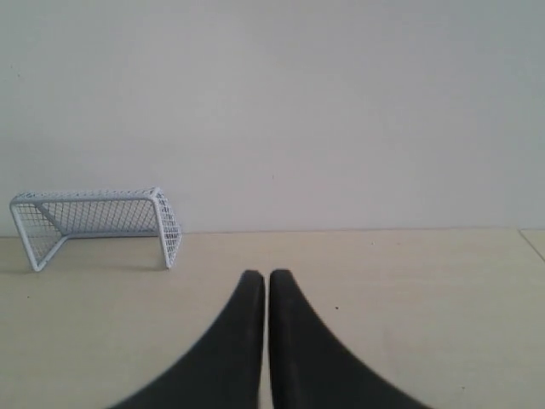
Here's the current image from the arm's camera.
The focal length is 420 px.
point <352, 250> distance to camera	636 millimetres
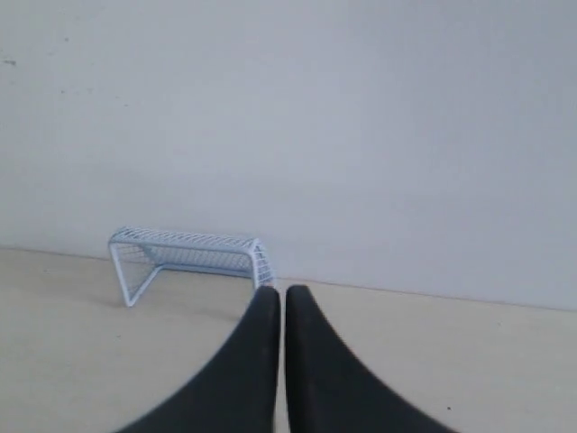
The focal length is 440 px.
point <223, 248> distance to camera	546 millimetres
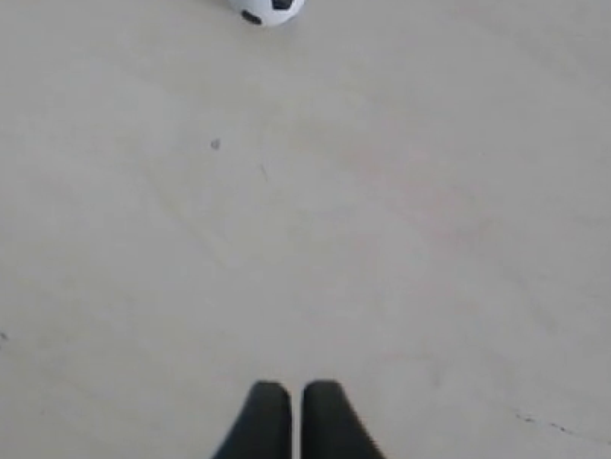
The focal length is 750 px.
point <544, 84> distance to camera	343 millimetres
